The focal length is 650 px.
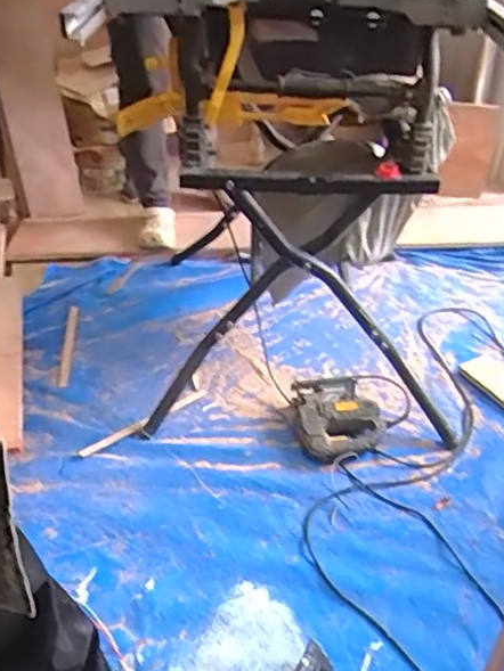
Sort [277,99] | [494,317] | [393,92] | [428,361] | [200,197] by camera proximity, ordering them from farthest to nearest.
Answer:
[200,197] → [494,317] → [428,361] → [393,92] → [277,99]

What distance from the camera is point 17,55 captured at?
2.286 meters

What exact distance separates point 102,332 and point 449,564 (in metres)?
1.082

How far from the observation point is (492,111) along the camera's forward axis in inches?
96.25

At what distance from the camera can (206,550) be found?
121.0cm

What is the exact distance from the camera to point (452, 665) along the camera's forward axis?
40.04 inches

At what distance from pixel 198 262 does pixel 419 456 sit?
40.12 inches

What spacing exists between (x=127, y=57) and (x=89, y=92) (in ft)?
1.964

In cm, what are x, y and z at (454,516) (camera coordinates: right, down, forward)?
(41.2, 36.9, 127.2)

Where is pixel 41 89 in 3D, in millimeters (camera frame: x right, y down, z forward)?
(-713, -838, 2327)

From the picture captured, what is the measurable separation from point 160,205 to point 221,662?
1.543 meters

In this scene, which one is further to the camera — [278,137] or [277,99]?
[278,137]

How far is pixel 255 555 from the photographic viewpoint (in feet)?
3.964

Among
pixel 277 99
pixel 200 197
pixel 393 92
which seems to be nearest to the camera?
pixel 277 99

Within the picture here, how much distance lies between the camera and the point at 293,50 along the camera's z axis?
4.459 ft

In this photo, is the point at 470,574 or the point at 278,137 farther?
the point at 278,137

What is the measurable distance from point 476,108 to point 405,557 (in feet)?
6.017

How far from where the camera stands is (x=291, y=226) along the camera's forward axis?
1411 mm

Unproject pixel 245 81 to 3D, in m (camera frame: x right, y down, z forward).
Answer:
(-0.010, -0.505, 1.329)

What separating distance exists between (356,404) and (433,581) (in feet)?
1.459

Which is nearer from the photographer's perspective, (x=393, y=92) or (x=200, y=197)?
(x=393, y=92)

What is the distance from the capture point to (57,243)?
89.88 inches

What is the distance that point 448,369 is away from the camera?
5.441 ft
